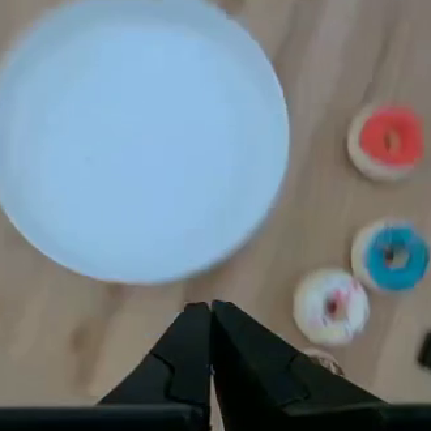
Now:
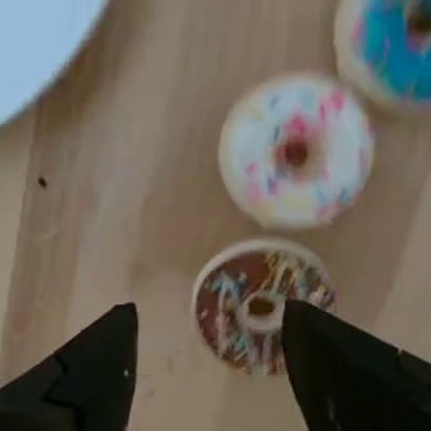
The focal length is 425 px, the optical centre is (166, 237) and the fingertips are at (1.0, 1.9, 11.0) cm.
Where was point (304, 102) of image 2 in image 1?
[341, 284]
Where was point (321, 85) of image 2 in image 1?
[348, 277]
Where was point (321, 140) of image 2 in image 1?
[347, 303]
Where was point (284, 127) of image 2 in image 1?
[330, 294]
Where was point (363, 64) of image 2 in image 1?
[365, 270]
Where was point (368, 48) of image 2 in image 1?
[368, 264]
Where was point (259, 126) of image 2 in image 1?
[318, 292]
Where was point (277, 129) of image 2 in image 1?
[327, 295]
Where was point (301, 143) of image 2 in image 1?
[336, 303]
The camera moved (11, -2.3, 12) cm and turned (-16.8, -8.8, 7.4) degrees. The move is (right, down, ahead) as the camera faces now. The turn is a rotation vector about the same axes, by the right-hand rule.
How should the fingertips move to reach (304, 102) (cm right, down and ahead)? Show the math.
Same point in image 1: (341, 284)
Lens distortion: small
Corrected for the turn = (341, 284) rotated by (16.8, 8.8, -7.4) degrees = (425, 127)
Disparity in x = 425 - 304 = 121 px
Pixels from centre = 425 - 166 = 259 px
Depth = (focal length · move right - pixels from centre · move ahead) / disparity = (425 · 11 - 259 · 12) / 121 = (4675 - 3108) / 121 = 1567 / 121 = 13.0 cm
Right of the camera = (x - centre x) · depth / focal length = (304 - 166) · 13.0 / 425 = 4.2 cm
Down from the camera = (y - centre y) · depth / focal length = (102 - 237) · 13.0 / 425 = -4.1 cm
Offset = (right, down, depth) - fingertips = (4.2, -4.1, 13.0) - (1.0, 1.9, 11.0) = (3.2, -6.0, 2.0) cm
Would the fingertips close on that exact spot? no
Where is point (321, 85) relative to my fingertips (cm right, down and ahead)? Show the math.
Same point in image 1: (348, 277)
Lens distortion: small
Corrected for the turn = (348, 277) rotated by (16.8, 8.8, -7.4) degrees = (433, 118)
Disparity in x = 433 - 321 = 112 px
Pixels from centre = 433 - 166 = 267 px
Depth = (focal length · move right - pixels from centre · move ahead) / disparity = (425 · 11 - 267 · 12) / 112 = (4675 - 3204) / 112 = 1471 / 112 = 13.1 cm
Right of the camera = (x - centre x) · depth / focal length = (321 - 166) · 13.1 / 425 = 4.8 cm
Down from the camera = (y - centre y) · depth / focal length = (85 - 237) · 13.1 / 425 = -4.7 cm
Offset = (right, down, depth) - fingertips = (4.8, -4.7, 13.1) - (1.0, 1.9, 11.0) = (3.8, -6.6, 2.1) cm
Would the fingertips close on that exact spot? no
